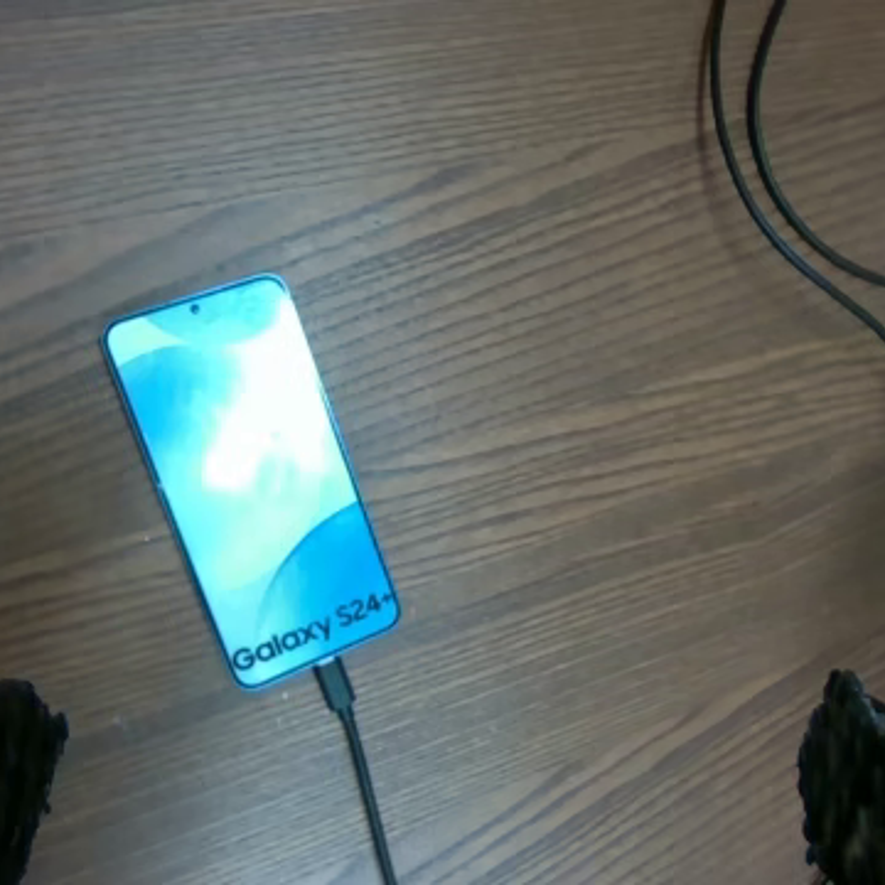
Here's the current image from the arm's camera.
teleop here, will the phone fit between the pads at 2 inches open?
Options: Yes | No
No
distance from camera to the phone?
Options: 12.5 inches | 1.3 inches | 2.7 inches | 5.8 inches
12.5 inches
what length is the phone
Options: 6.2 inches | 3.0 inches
6.2 inches
